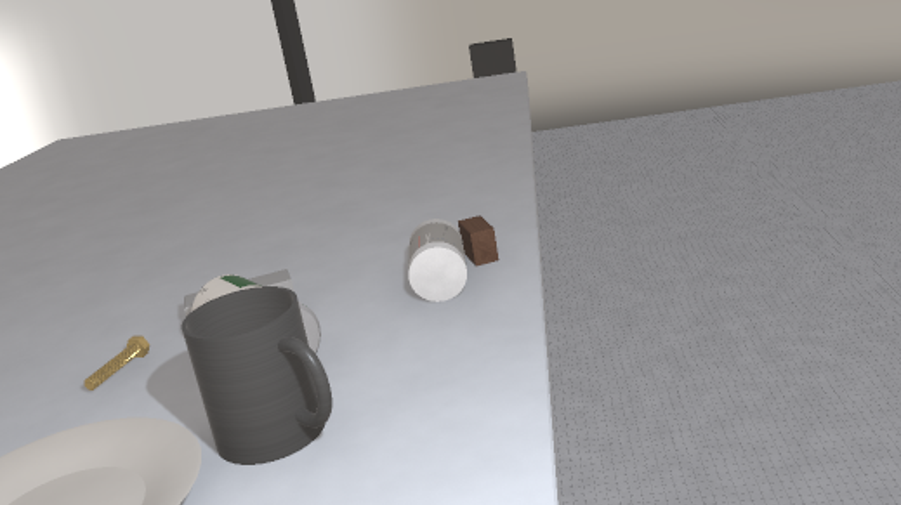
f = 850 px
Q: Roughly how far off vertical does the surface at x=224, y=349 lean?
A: 0°
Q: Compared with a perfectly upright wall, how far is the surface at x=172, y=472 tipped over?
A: 70°
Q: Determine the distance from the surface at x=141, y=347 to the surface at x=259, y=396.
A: 26.2 cm
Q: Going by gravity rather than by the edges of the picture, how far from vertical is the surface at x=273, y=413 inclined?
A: 0°
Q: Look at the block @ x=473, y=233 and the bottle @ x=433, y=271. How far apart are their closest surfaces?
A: 0.6 cm
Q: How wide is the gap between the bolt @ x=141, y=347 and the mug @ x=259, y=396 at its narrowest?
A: 16.1 cm
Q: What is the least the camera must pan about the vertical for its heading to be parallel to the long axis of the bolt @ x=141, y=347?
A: 22°
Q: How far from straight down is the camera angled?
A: 69°
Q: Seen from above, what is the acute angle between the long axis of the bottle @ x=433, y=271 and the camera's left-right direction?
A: 88°
